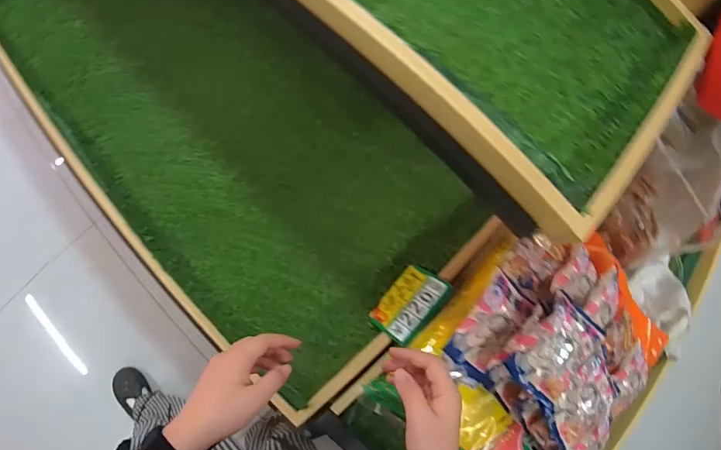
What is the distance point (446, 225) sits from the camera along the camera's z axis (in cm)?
80.8

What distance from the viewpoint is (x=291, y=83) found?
846 millimetres

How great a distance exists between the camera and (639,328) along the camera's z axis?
733 millimetres

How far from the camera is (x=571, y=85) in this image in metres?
0.442

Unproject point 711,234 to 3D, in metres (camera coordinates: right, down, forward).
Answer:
(0.948, 0.040, 1.016)

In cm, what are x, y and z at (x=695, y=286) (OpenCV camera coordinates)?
(87.2, 16.6, 99.6)

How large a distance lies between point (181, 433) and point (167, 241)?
476mm

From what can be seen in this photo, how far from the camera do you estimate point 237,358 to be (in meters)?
0.405

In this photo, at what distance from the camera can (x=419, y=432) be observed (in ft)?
1.266

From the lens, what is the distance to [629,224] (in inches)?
29.04

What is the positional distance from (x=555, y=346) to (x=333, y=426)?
14.50 inches

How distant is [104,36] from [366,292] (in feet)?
2.385

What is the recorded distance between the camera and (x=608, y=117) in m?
0.442

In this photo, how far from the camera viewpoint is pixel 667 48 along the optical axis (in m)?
0.440

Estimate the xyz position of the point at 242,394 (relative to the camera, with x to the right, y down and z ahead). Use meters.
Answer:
(-0.097, 0.147, 0.381)

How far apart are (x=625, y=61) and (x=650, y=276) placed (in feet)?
1.831
